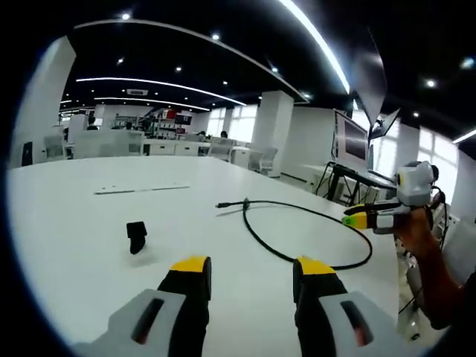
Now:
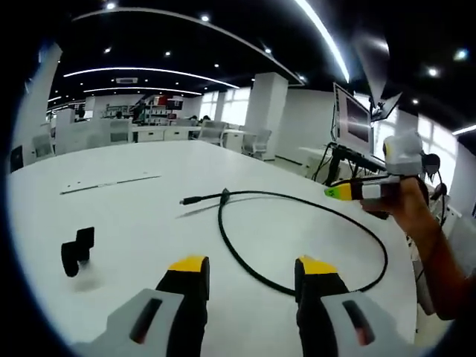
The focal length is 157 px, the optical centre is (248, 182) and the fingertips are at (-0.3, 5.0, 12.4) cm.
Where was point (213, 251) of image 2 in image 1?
[236, 249]
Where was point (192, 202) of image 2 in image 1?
[223, 206]
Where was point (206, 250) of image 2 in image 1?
[231, 247]
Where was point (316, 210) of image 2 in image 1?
[318, 217]
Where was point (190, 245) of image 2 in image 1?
[221, 241]
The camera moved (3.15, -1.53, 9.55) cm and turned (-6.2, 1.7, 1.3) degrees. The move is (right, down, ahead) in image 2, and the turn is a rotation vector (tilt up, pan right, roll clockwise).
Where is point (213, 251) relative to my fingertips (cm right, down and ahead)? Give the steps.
In image 1: (236, 249)
Lens distortion: too large to triangulate
Estimated depth ≈ 17.6 cm
Right of the camera ≈ -4.3 cm
Down from the camera ≈ 8.4 cm
From the fingertips = (right, down, depth) - fingertips = (-4.3, 8.4, 17.6) - (-0.3, 5.0, 12.4) = (-4.0, 3.4, 5.2) cm
If I closed now, would that point be between the fingertips? no
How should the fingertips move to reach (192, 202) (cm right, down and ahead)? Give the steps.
In image 1: (223, 206)
Lens distortion: too large to triangulate
Estimated depth ≈ 24.0 cm
Right of the camera ≈ -9.0 cm
Down from the camera ≈ 3.2 cm
From the fingertips = (right, down, depth) - fingertips = (-9.0, 3.2, 24.0) - (-0.3, 5.0, 12.4) = (-8.7, -1.8, 11.6) cm
If I closed now, would that point be between the fingertips? no
